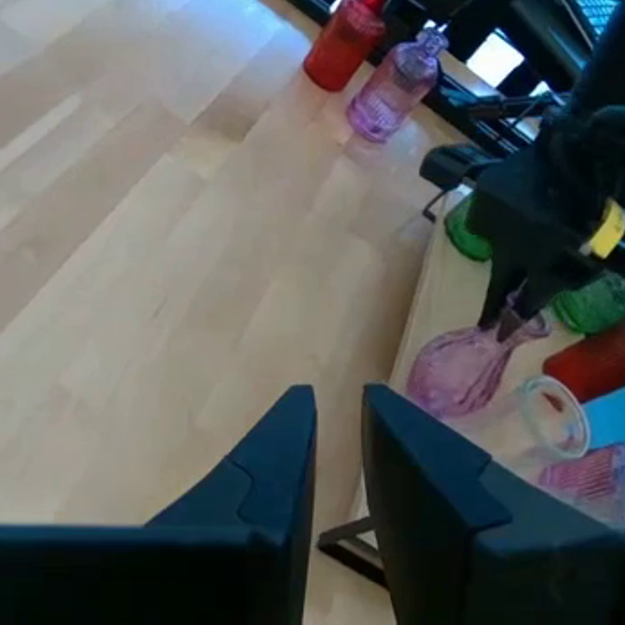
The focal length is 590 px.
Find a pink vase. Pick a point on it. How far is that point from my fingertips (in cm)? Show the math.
Where the fingertips would meet: pixel (334, 408), depth ≈ 11.0 cm
Pink vase: pixel (461, 362), depth ≈ 41.0 cm
Forward = object depth - fingertip depth = 41.0 - 11.0 = 30.0 cm
Right of the fingertips ≈ 11.7 cm
Down from the fingertips ≈ 2.0 cm
Distance = sqrt(forward^2 + right^2 + down^2) = sqrt(30.0^2 + 11.7^2 + 2.0^2) = 32.3 cm
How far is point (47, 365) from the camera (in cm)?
38.6
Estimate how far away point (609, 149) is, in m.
0.290
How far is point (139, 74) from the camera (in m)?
0.558
